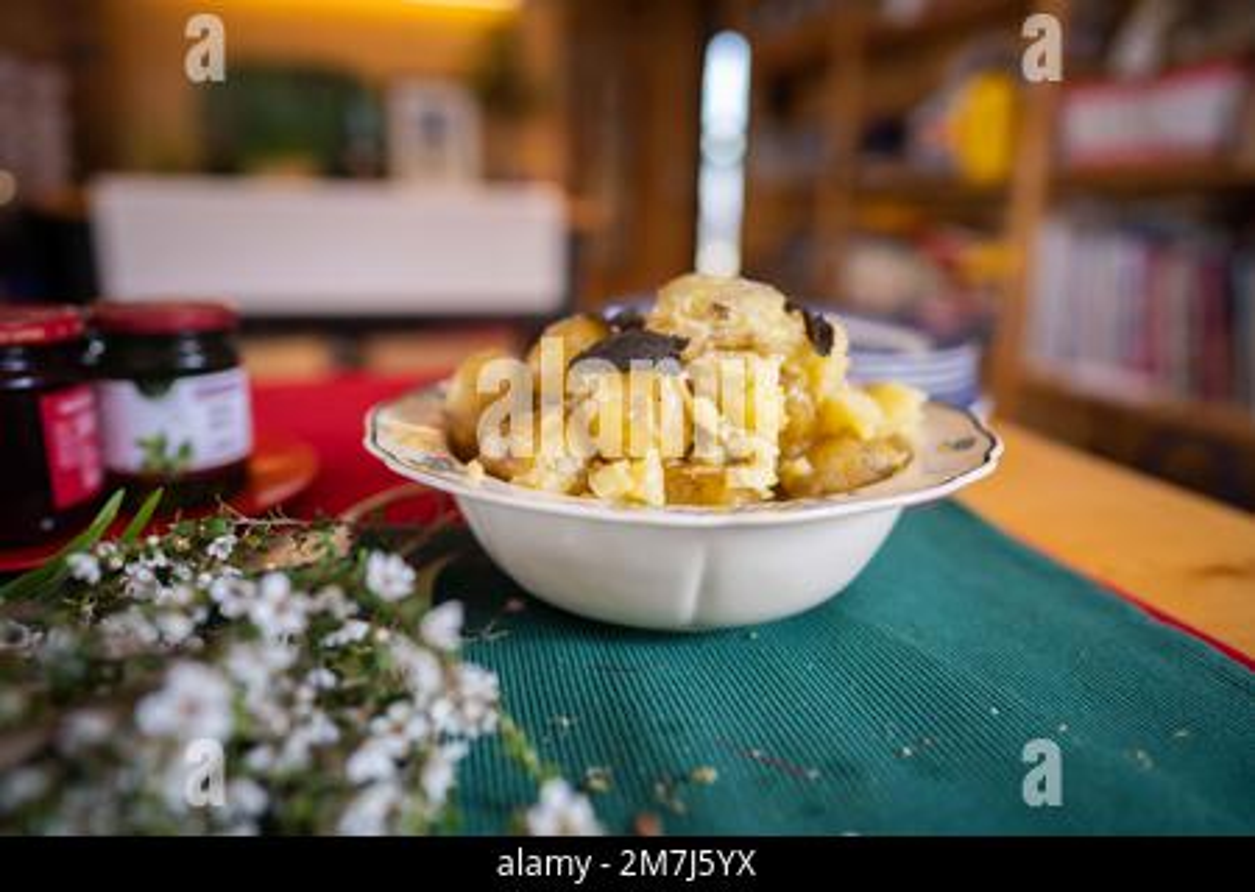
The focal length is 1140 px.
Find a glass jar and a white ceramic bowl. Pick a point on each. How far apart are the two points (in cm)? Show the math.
Glass jar: pixel (171, 400), depth ≈ 52.4 cm
White ceramic bowl: pixel (679, 536), depth ≈ 41.0 cm
Difference across the image ≈ 23.4 cm
Depth difference = 52.4 - 41.0 = 11.4 cm
Distance = √(difference across the image² + depth difference²) = √(23.4² + 11.4²) = 26.0 cm
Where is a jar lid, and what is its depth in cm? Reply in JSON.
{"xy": [163, 316], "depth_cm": 52.2}
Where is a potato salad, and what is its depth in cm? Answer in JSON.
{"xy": [681, 402], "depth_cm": 43.2}
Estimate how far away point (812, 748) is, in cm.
38.9
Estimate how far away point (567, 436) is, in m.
0.43
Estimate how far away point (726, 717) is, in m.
0.41
